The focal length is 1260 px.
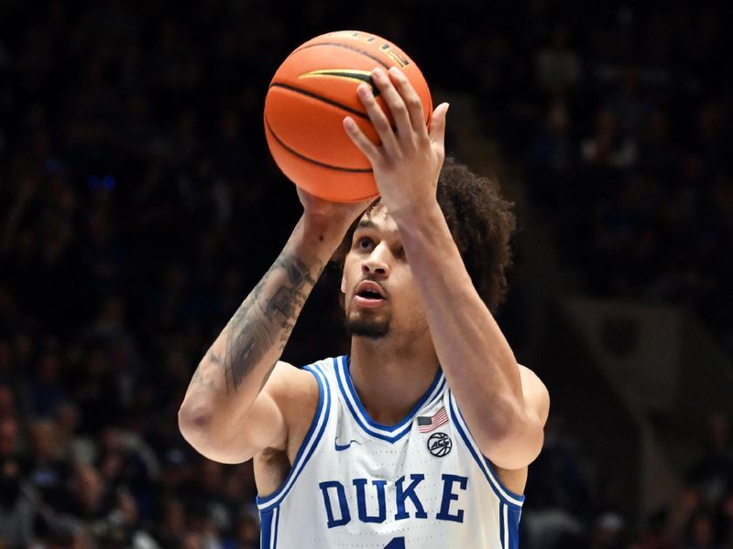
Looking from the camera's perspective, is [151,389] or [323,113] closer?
[323,113]

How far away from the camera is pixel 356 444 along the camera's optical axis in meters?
3.32

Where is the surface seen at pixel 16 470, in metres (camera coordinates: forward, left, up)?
(7.70, 2.13, -1.20)

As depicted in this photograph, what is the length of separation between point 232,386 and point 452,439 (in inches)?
25.7

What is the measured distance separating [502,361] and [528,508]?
7.28 meters

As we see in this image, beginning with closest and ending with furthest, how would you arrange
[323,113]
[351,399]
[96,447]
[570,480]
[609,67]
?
[323,113]
[351,399]
[96,447]
[570,480]
[609,67]

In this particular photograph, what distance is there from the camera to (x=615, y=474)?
12258 millimetres

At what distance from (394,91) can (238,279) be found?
754cm

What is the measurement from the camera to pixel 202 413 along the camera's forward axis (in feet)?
9.72

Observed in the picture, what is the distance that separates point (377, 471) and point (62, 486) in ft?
16.8

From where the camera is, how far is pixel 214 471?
344 inches

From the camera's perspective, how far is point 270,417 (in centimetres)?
324

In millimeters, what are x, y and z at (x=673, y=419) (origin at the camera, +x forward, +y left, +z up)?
(12680, -3081, -1456)

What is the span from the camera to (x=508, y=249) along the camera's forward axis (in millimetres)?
3844

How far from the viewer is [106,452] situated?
27.7 ft

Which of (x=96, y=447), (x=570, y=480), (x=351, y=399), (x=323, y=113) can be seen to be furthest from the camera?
(x=570, y=480)

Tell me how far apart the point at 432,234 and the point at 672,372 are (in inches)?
405

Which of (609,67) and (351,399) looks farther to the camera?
(609,67)

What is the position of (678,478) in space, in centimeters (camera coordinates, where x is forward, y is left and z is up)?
(1212, -299, -195)

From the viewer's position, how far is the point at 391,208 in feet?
9.22

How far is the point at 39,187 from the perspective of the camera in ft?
30.9

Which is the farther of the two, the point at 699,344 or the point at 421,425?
the point at 699,344

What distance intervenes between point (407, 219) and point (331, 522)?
878mm
